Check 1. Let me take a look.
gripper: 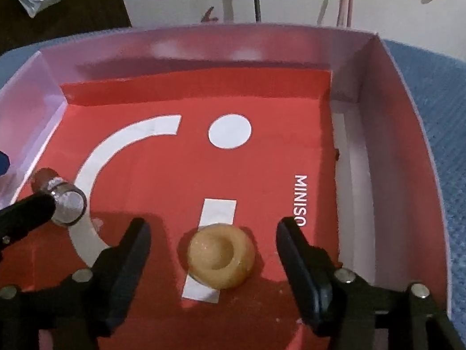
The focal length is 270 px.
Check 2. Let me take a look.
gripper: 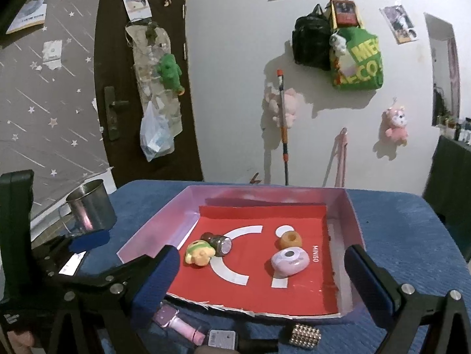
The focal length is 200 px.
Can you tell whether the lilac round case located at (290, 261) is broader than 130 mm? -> no
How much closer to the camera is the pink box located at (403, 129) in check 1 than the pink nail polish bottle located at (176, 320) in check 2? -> 69 mm
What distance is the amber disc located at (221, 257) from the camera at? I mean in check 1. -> 131 mm
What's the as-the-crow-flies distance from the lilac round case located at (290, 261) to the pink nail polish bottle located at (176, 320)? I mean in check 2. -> 167 mm
